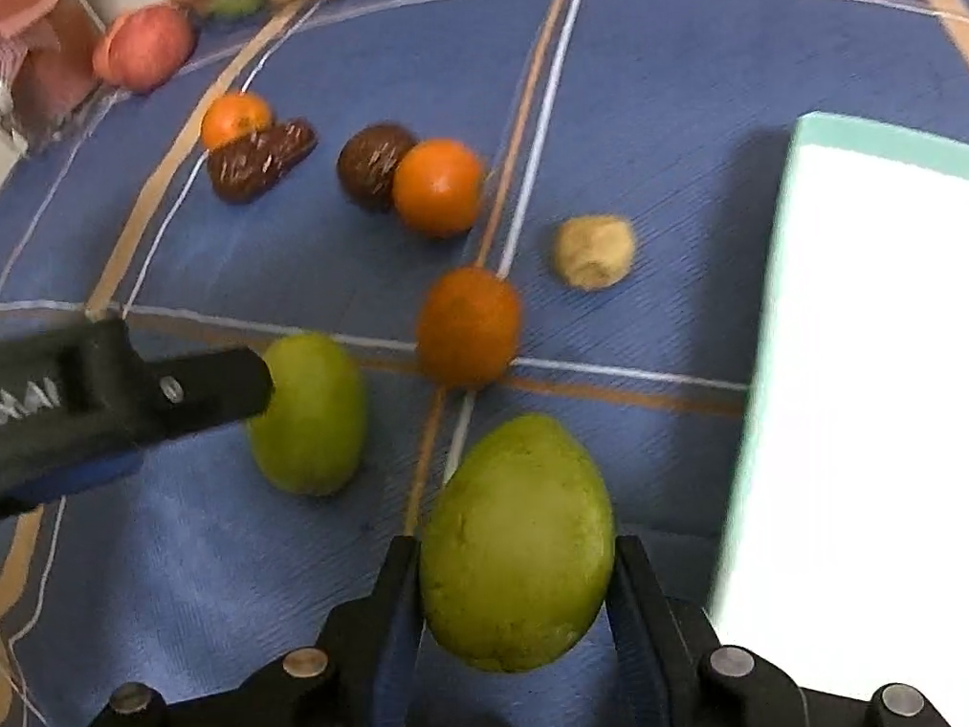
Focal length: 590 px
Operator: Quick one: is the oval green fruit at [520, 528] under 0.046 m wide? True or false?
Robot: true
